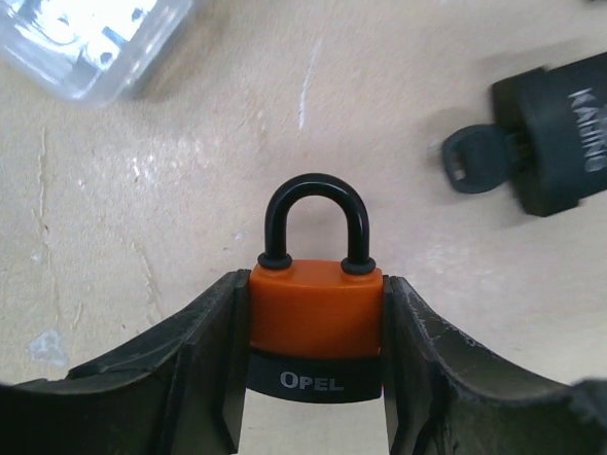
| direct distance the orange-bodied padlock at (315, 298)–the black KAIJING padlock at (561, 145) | 11 cm. |
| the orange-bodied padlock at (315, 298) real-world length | 7 cm. |
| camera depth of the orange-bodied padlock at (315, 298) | 13 cm. |
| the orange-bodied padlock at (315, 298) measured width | 4 cm. |
